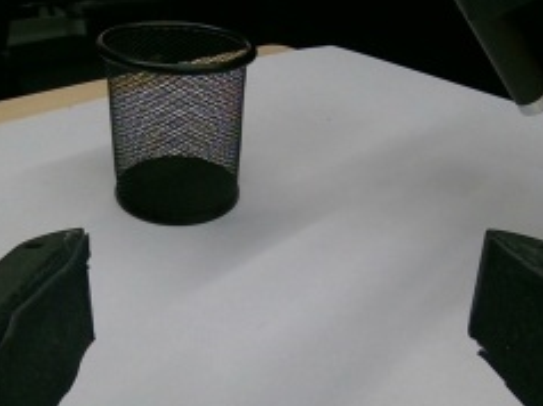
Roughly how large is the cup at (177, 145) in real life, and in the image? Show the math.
True size ≈ 12.9 cm
Edge pixels: (177, 21), (177, 224)
Apparent size = 224 - 21 = 203 px
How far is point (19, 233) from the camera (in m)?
0.291
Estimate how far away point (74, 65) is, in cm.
116.5
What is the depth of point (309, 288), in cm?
27.4
